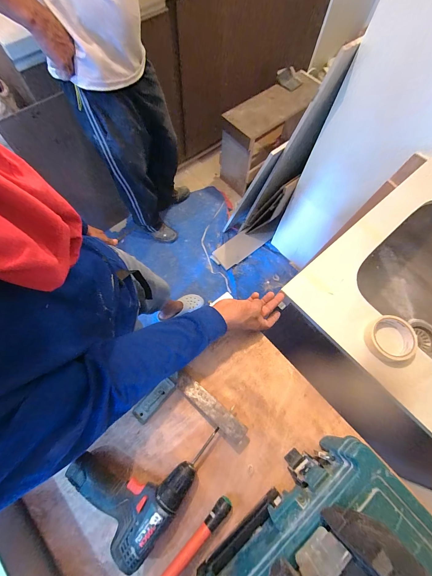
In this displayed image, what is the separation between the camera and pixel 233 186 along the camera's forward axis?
179.1 centimetres

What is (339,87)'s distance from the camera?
1.004 meters

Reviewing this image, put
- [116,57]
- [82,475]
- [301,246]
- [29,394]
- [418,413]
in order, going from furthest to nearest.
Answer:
[301,246], [116,57], [418,413], [82,475], [29,394]

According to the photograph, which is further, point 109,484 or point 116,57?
point 116,57

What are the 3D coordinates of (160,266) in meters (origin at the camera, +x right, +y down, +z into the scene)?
(-0.348, -0.122, 1.520)

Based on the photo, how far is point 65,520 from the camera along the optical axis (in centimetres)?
36.5

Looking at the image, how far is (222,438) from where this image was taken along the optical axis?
43.7 cm

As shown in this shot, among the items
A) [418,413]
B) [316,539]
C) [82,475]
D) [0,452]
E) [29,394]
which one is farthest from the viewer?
[418,413]

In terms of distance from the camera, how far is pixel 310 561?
0.249 meters

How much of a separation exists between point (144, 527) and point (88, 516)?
119 millimetres

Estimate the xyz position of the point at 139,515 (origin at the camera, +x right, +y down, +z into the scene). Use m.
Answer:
(-0.121, 0.356, 0.341)

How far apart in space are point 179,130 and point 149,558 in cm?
199.5

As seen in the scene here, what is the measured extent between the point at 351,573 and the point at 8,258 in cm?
44.3

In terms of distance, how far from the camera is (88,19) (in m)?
0.731

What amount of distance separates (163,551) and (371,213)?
2.779 feet

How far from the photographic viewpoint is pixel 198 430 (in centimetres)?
43.5

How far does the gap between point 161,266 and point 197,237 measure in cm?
30.5

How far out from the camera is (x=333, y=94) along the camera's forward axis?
1.030 meters

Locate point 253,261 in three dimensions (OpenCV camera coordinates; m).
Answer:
(0.228, -0.154, 1.572)

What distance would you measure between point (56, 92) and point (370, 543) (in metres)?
1.492

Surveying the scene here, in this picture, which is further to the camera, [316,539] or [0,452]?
[316,539]

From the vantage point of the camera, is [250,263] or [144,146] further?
[250,263]

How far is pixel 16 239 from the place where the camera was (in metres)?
0.201
